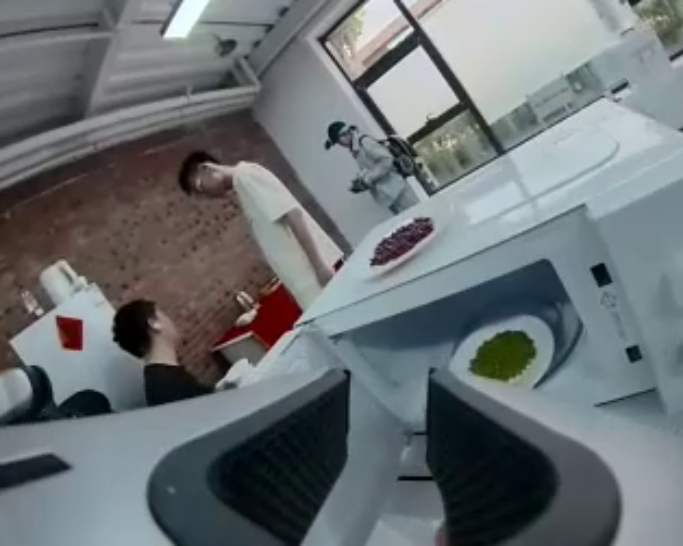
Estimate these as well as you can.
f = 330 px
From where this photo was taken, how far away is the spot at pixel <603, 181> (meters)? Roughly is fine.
approx. 0.19 m
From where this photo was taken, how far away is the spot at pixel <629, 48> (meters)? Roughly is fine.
approx. 1.49 m
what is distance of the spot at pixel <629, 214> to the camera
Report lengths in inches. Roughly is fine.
approx. 7 in
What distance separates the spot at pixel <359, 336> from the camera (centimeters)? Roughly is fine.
approx. 46 cm
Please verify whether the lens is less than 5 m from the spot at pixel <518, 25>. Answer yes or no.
yes
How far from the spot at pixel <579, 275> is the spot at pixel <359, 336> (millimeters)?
approx. 300 mm
